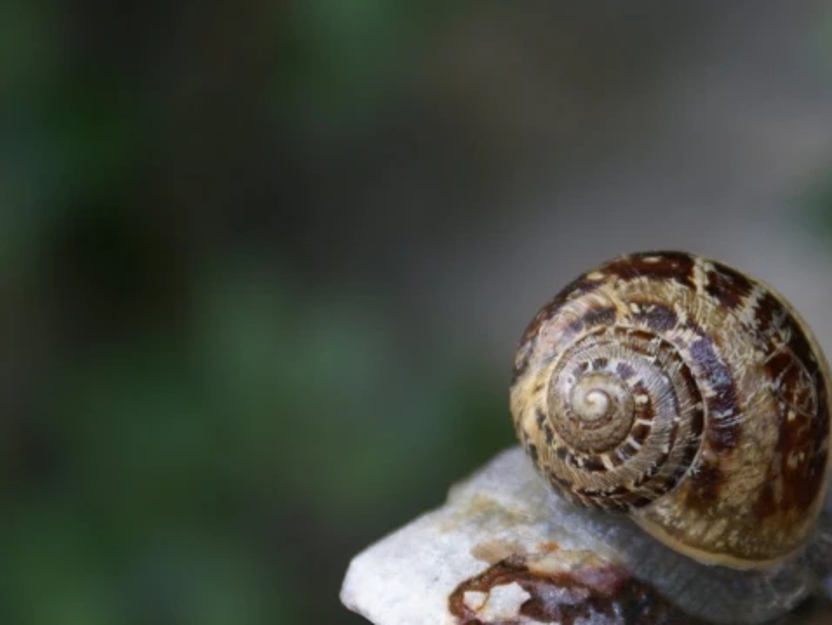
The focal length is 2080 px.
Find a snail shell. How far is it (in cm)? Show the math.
Position in the image: (681, 406)
Opposite edges: (545, 309), (820, 507)
Span in pixels = sqrt((820 - 545)^2 + (507 - 309)^2) = 339 px
True span: about 3.0 cm
Distance from the camera = focal length * true span / span in pixels = 2080 * 3.0 / 339 = 18.4 cm
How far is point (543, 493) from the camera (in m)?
0.183
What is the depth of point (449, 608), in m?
0.160
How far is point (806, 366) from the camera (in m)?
0.180
